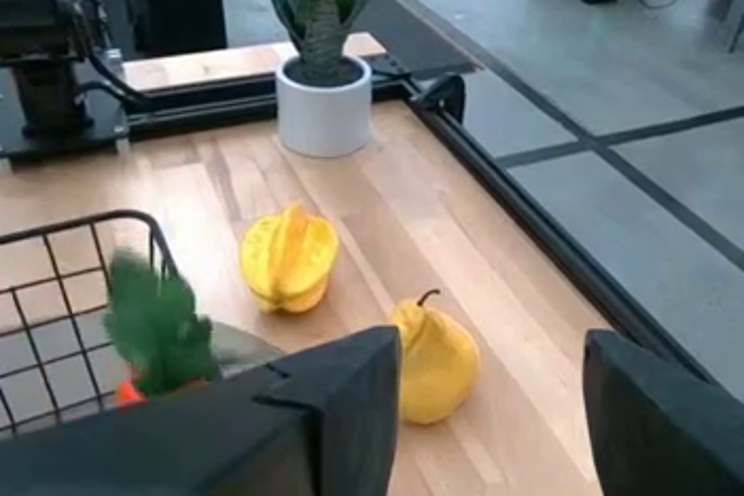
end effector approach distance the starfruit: 36.7 cm.
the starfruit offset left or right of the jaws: 10.7 cm left.
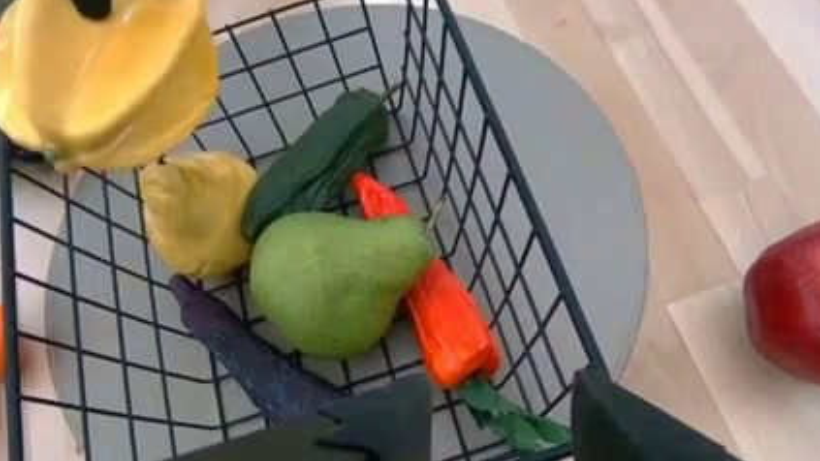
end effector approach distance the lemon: 23.1 cm.
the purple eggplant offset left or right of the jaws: 10.6 cm left.
